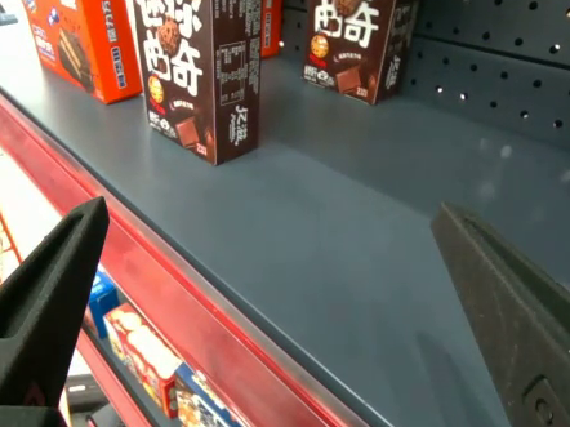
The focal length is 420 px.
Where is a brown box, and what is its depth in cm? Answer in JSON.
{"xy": [361, 23], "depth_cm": 37.5}
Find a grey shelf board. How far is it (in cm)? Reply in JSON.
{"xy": [294, 221], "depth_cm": 27.3}
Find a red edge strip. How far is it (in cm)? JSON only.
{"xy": [286, 414], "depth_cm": 20.6}
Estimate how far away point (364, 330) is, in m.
0.212
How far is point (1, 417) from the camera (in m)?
0.060
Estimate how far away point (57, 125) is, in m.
0.364
